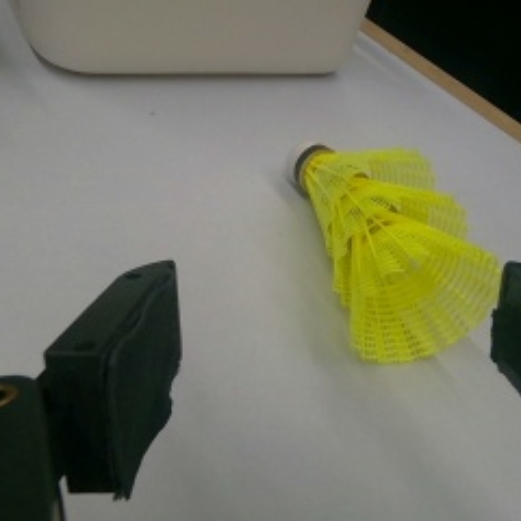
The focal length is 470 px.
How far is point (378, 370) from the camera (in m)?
0.197
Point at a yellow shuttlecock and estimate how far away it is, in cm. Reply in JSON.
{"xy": [413, 296], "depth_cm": 21.3}
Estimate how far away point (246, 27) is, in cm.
32.1
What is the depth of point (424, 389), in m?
0.196
